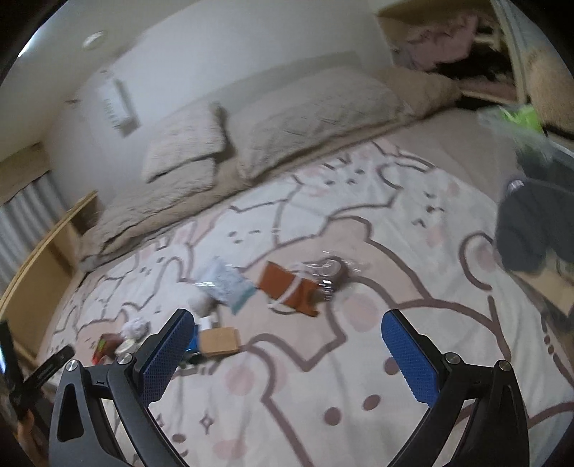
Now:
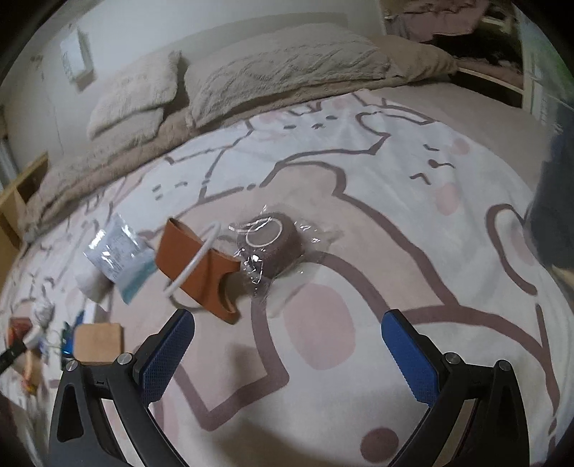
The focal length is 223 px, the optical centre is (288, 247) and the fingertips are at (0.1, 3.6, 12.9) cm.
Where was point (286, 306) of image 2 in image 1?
[343, 305]
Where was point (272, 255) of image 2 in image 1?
[335, 280]
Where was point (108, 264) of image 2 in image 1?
[219, 290]
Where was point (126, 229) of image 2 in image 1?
[230, 266]
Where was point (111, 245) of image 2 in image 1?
[219, 278]
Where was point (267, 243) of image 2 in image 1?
[333, 274]
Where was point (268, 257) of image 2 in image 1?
[334, 281]
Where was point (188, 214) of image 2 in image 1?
[271, 255]
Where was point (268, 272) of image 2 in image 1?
[333, 289]
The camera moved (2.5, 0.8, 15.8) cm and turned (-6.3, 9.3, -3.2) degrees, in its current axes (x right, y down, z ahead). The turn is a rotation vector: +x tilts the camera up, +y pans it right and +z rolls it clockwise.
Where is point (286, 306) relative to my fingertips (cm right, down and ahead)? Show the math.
Match in image 1: (343, 305)
Lens distortion: too large to triangulate
Depth ≈ 15.9 cm
Right of the camera = (x − centre x) × depth / focal length = (286 − 288) × 15.9 / 223 = -0.1 cm
Down from the camera = (y − centre y) × depth / focal length = (306 − 247) × 15.9 / 223 = 4.2 cm
From the fingertips = (right, down, depth) − fingertips = (-0.1, 4.2, 15.9) − (0.1, 3.6, 12.9) = (-0.2, 0.6, 3.0) cm
If I closed now, would that point be between the fingertips? no
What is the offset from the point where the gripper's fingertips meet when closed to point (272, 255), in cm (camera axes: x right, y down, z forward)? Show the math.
Match in image 1: (335, 280)
Lens distortion: small
Corrected for the turn = (335, 280) rotated by (6.3, -9.3, 3.2) degrees = (297, 256)
Disparity in x = 297 − 272 = 25 px
Pixels from centre = 297 − 288 = 9 px
Depth = (focal length × move right − pixels from centre × move ahead) / disparity = (223 × 2.5 − 9 × 15.8) / 25 = (557.5 − 142.2) / 25 = 415.3 / 25 = 16.6 cm
Right of the camera = (x − centre x) × depth / focal length = (272 − 288) × 16.6 / 223 = -1.2 cm
Down from the camera = (y − centre y) × depth / focal length = (255 − 247) × 16.6 / 223 = 0.6 cm
From the fingertips = (right, down, depth) − fingertips = (-1.2, 0.6, 16.6) − (0.1, 3.6, 12.9) = (-1.3, -3.0, 3.7) cm
If I closed now, would that point be between the fingertips? no
